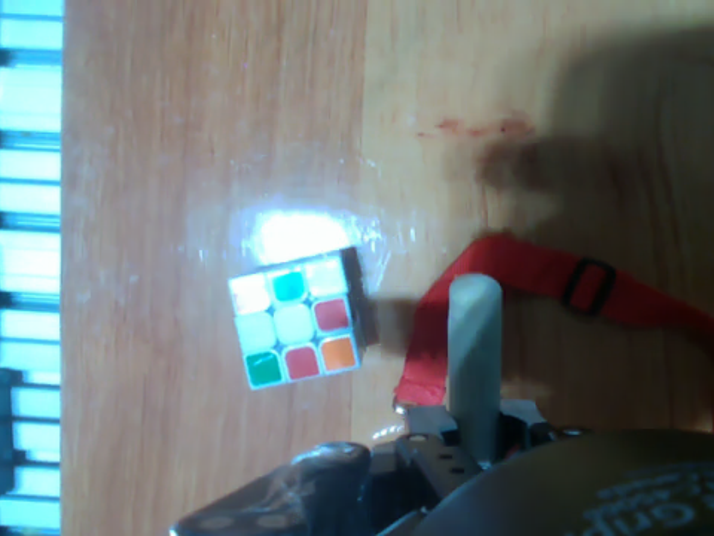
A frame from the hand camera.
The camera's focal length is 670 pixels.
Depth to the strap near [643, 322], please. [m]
0.361
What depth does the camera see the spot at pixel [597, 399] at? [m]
0.369
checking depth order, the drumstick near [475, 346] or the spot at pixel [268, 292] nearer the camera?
drumstick near [475, 346]
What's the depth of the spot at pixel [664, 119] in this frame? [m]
0.358
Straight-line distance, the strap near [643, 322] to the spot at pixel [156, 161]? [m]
0.277
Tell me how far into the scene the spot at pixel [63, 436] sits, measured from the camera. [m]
0.384
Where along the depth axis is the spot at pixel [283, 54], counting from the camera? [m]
0.364
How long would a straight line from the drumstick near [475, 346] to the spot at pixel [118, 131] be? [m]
0.278
